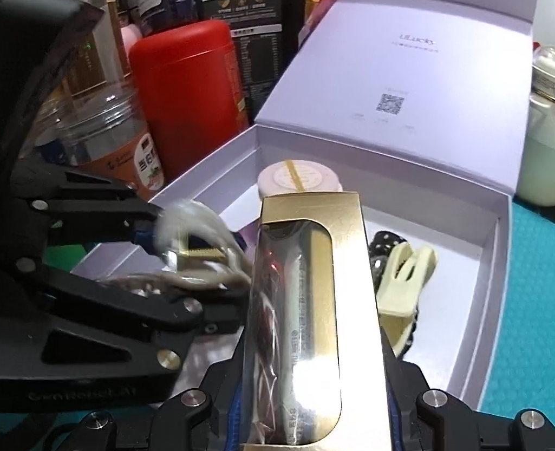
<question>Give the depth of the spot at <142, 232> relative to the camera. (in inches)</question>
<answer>Depth: 5.7 in.</answer>
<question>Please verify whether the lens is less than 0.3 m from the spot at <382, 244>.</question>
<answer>yes</answer>
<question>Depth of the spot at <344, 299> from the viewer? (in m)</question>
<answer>It's about 0.088 m away.</answer>
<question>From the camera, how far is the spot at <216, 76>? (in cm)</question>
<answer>It's 26.7 cm away.</answer>
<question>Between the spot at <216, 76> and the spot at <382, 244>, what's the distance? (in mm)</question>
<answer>It comes to 196 mm.</answer>
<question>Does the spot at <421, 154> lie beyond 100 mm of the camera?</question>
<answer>yes</answer>
